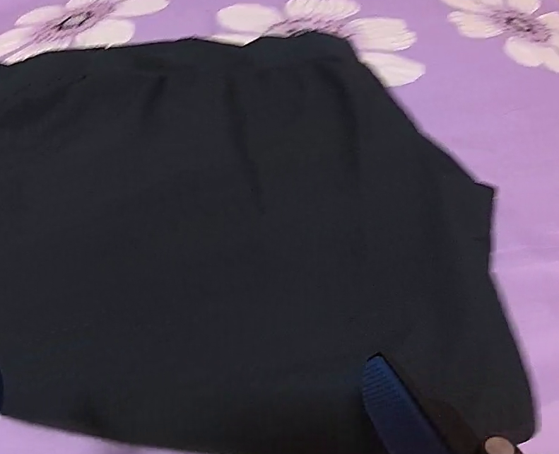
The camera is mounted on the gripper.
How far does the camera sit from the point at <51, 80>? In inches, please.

roughly 12.1 in

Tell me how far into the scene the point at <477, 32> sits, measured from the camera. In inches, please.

roughly 17.8 in

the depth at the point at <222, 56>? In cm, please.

roughly 33.2 cm

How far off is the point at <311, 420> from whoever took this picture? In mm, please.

roughly 168 mm

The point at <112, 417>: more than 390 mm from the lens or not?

no

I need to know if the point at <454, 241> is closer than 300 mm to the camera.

yes

